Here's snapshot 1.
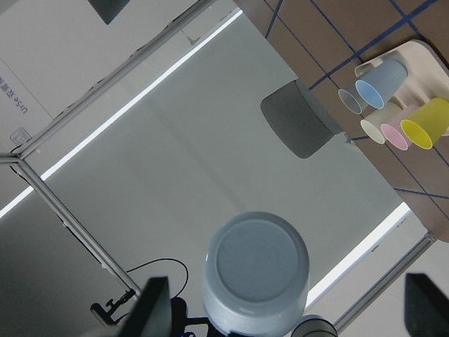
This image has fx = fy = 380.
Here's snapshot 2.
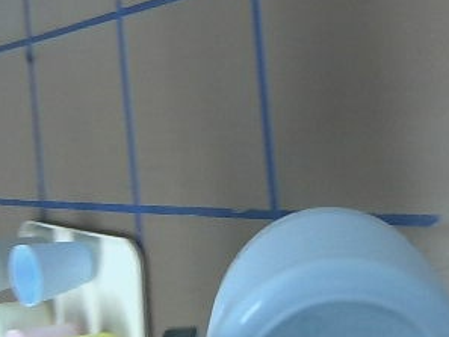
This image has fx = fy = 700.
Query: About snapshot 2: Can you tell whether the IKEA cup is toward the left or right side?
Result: Left.
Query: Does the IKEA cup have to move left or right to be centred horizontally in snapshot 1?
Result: Left.
